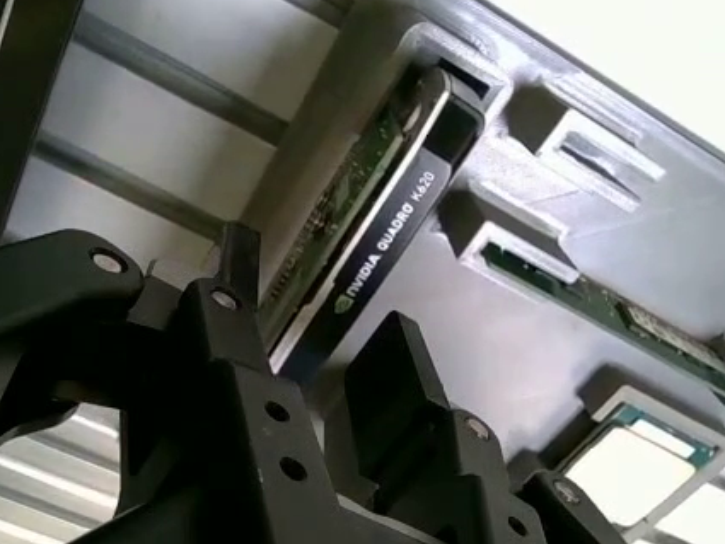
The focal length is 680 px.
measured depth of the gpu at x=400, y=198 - 139 millimeters
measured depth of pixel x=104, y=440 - 260 millimeters
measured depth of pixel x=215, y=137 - 208 millimeters
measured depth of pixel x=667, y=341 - 225 millimeters
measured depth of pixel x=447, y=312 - 236 millimeters
